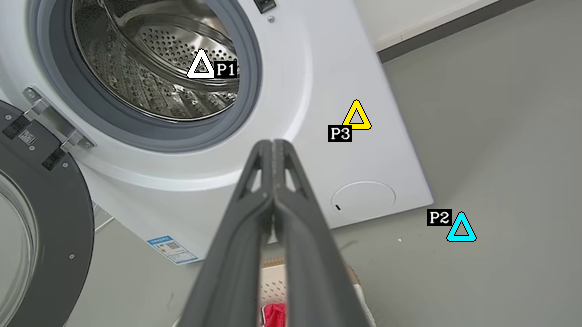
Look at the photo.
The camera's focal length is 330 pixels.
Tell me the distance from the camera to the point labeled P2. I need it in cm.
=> It's about 61.5 cm away.
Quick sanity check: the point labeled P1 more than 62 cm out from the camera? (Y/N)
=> Y
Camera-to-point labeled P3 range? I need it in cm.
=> Approximately 48.7 cm.
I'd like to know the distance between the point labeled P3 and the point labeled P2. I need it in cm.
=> They're about 30.1 cm apart.
